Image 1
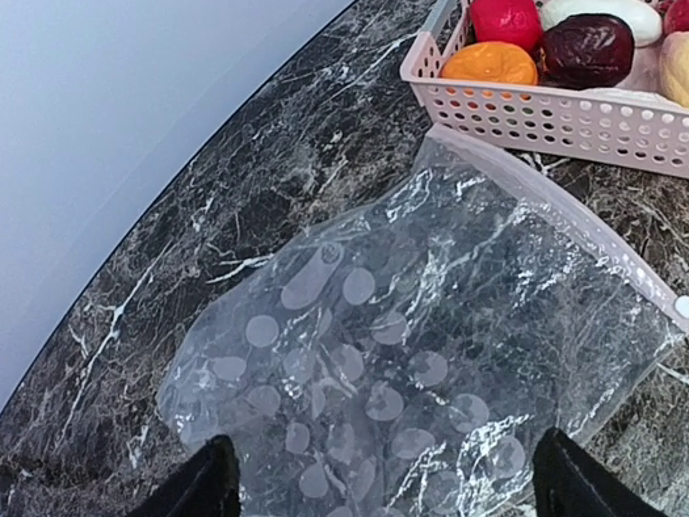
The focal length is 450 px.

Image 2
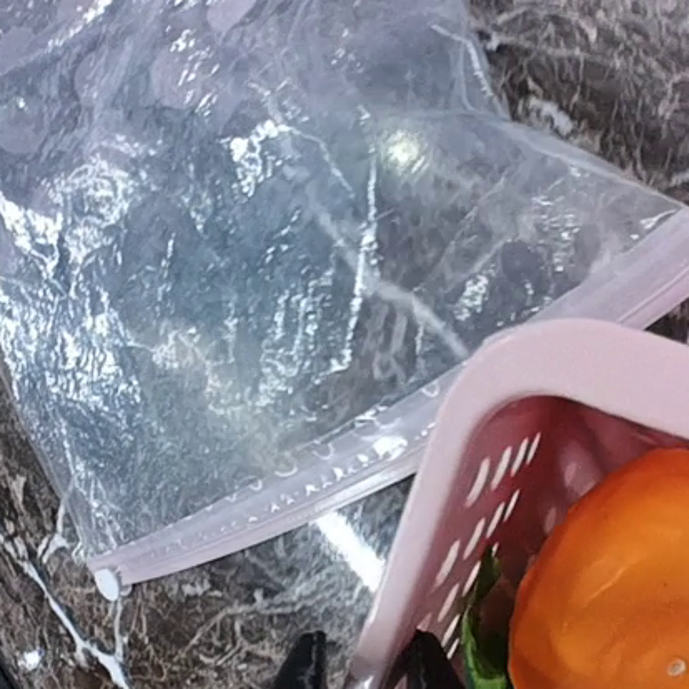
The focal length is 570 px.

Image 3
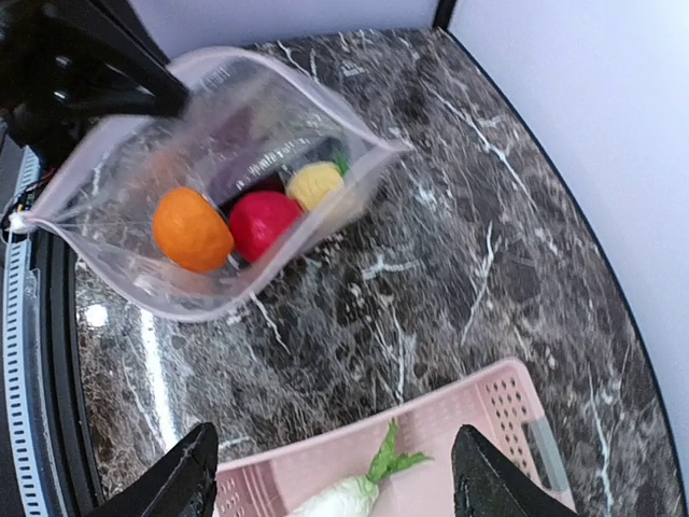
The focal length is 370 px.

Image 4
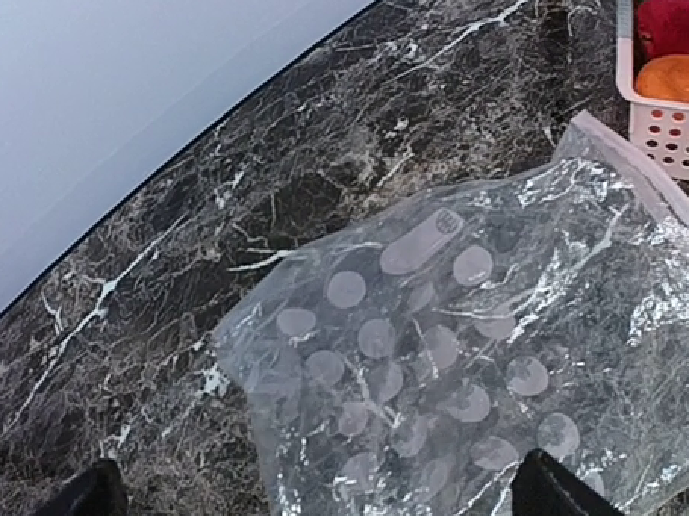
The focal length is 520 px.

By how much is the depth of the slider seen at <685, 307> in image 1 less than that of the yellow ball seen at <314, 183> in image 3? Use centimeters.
10.2 cm

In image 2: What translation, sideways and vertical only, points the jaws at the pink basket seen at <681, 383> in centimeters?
Right 3.6 cm, up 6.0 cm

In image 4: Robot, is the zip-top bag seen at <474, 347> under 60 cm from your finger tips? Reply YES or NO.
YES

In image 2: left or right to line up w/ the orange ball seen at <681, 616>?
Right

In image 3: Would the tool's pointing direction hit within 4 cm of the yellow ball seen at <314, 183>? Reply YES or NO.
YES

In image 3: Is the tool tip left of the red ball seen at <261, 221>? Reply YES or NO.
NO

